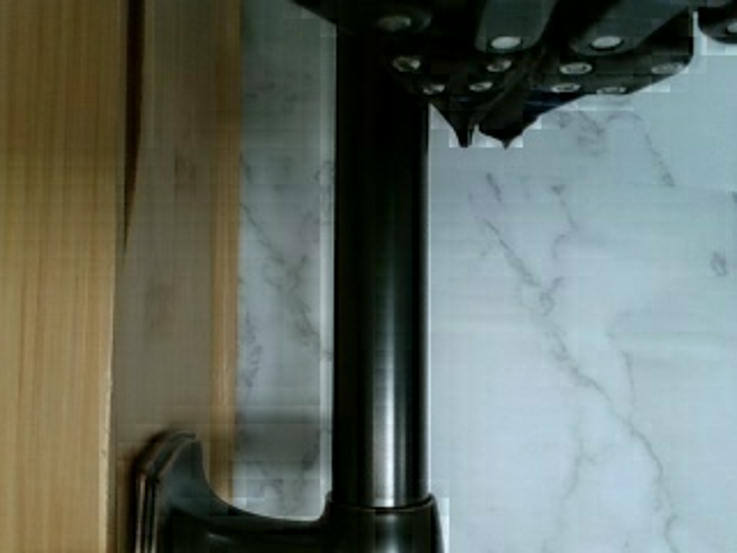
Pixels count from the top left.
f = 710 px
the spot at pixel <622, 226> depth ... 23 centimetres
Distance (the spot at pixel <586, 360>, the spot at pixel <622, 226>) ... 4 centimetres
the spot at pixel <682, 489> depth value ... 23 centimetres
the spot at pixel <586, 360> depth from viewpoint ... 23 centimetres
